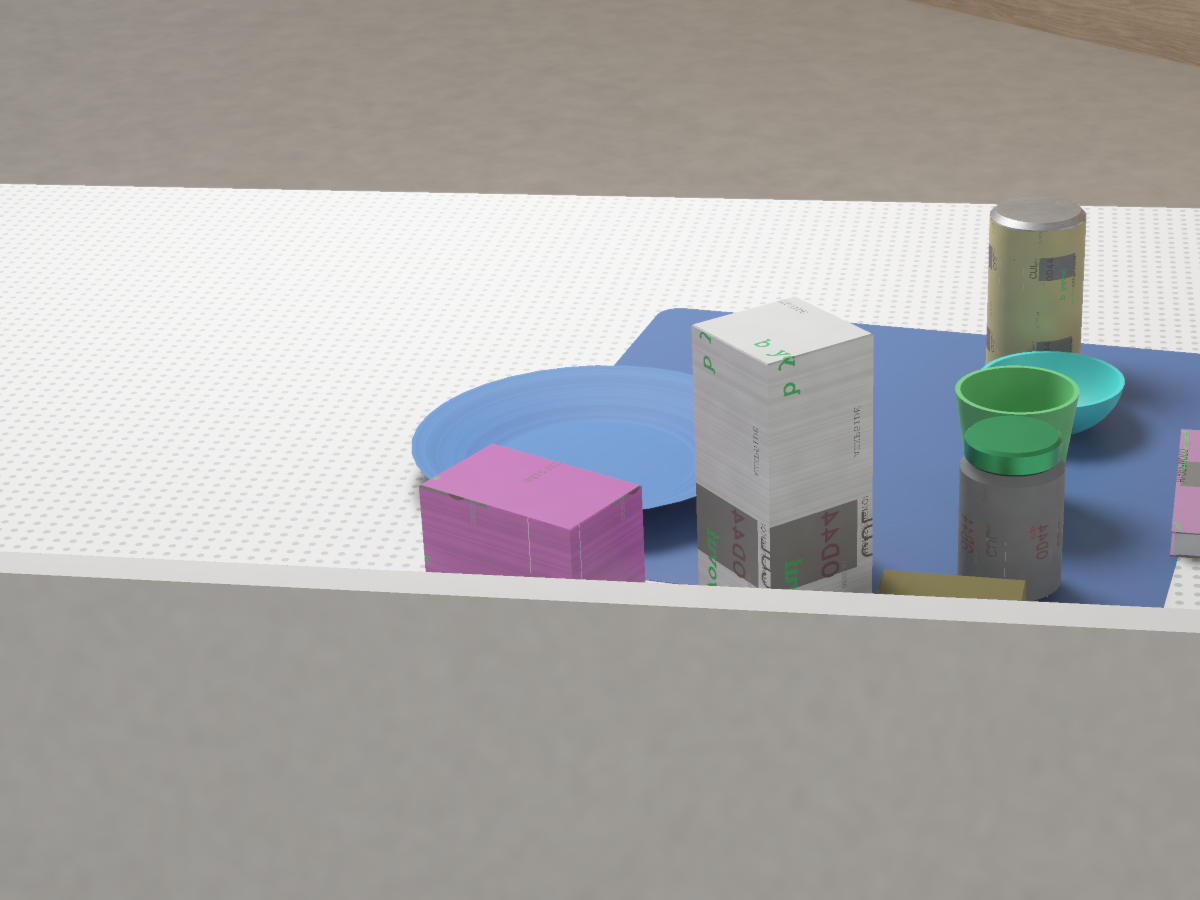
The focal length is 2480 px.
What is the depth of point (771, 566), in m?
1.368
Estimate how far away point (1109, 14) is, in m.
5.264
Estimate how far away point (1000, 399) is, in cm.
157.7
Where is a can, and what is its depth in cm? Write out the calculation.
Location: (1035, 276)
Endpoints: (1034, 351), (1038, 195)
Size in the image = √((1038 − 1034)² + (351 − 195)²) = 156 px
True size ≈ 10.8 cm
Depth = focal length × true size ÷ size in the image = 2480 × 10.8 ÷ 156 = 171.7 cm
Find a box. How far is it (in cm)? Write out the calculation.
Location: (784, 449)
Endpoints: (695, 444), (872, 445)
Size in the image = √((872 − 695)² + (445 − 444)²) = 177 px
True size ≈ 9.9 cm
Depth = focal length × true size ÷ size in the image = 2480 × 9.9 ÷ 177 = 138.7 cm
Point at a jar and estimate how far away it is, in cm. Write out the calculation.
Location: (1012, 503)
Endpoints: (1008, 578), (1014, 416)
Size in the image = √((1014 − 1008)² + (578 − 416)²) = 162 px
True size ≈ 9.4 cm
Depth = focal length × true size ÷ size in the image = 2480 × 9.4 ÷ 162 = 143.9 cm
